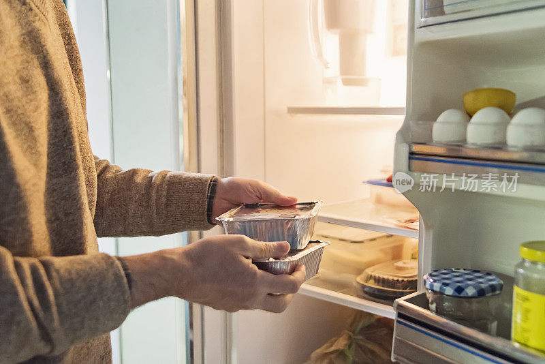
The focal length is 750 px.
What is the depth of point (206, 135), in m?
1.160
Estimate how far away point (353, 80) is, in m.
1.187
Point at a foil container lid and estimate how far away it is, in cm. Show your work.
Position in the image: (272, 211)
Edge pixels: (216, 218), (321, 206)
Size in the image = √((321 - 216)² + (218 - 206)²) = 106 px
True size ≈ 12.5 cm
Depth = focal length × true size / size in the image = 750 × 12.5 / 106 = 88.4 cm
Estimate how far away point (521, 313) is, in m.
0.756
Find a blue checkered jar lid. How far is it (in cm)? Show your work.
Position in the image: (463, 282)
Edge pixels: (424, 279), (503, 285)
Size in the image = √((503 - 424)² + (285 - 279)²) = 79 px
True size ≈ 8.6 cm
Depth = focal length × true size / size in the image = 750 × 8.6 / 79 = 81.6 cm
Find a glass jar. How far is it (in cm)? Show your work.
Position in the image: (465, 296)
Edge pixels: (424, 279), (497, 310)
Size in the image = √((497 - 424)² + (310 - 279)²) = 79 px
True size ≈ 8.7 cm
Depth = focal length × true size / size in the image = 750 × 8.7 / 79 = 82.6 cm
